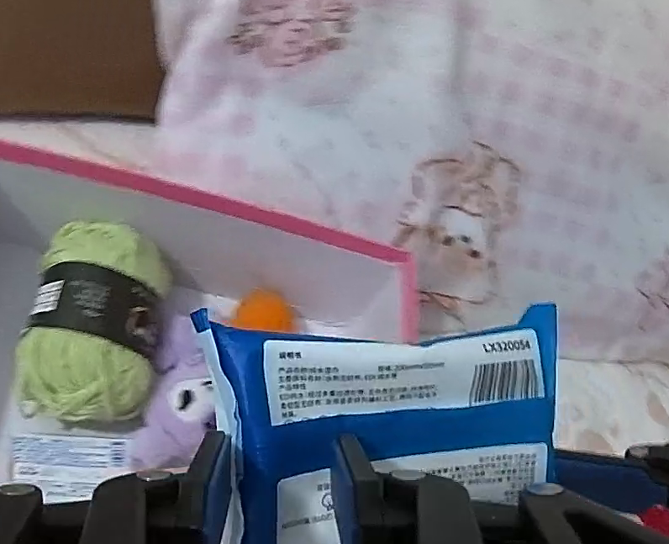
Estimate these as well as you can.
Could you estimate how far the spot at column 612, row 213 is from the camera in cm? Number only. 45.4
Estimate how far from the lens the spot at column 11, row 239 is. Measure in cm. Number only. 39.2
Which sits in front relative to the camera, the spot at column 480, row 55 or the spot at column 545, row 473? spot at column 545, row 473
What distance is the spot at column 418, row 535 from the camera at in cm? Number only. 8.3
